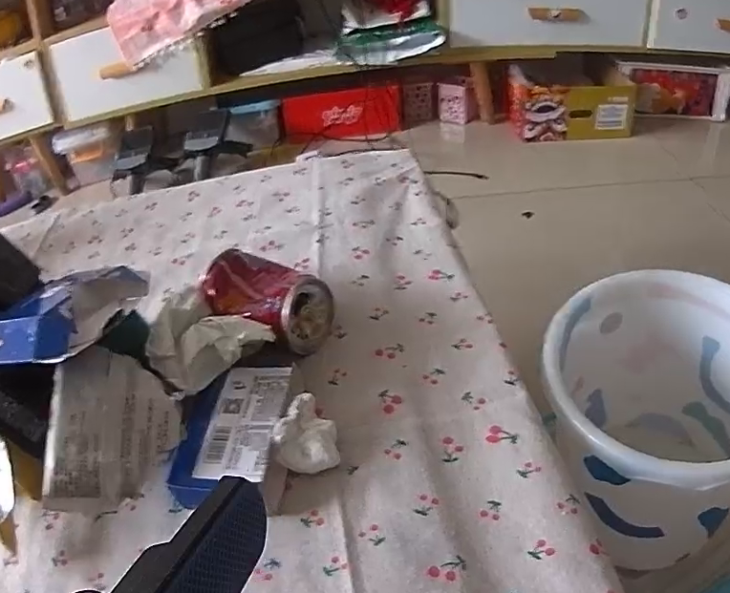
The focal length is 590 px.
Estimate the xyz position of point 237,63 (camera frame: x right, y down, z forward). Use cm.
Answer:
(-31.3, -52.3, 126.0)

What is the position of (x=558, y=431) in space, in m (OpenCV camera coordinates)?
(0.118, 0.085, 0.346)

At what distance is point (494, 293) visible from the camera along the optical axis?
881mm

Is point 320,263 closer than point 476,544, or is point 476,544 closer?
point 476,544

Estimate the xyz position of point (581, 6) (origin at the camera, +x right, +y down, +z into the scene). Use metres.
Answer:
(0.447, -0.657, 1.134)

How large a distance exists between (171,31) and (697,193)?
1.16m

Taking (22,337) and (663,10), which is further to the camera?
(663,10)

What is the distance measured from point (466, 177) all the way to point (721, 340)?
2.698ft

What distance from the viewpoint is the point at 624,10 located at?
3.726 ft

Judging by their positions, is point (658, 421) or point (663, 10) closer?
point (658, 421)

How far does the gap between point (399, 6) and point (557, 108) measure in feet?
1.41

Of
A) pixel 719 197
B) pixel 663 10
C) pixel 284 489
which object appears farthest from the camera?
pixel 663 10

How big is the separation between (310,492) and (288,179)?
0.34m

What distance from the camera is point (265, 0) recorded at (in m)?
1.25

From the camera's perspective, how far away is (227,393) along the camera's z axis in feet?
1.08

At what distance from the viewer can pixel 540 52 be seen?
1.21 metres

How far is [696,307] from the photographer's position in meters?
0.41

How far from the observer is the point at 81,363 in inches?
11.50

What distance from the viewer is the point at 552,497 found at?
0.900 feet

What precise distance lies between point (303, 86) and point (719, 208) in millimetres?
964

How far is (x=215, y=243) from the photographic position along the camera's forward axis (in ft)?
1.61

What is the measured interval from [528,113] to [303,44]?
0.55m

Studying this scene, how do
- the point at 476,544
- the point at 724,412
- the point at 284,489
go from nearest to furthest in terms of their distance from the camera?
1. the point at 476,544
2. the point at 284,489
3. the point at 724,412
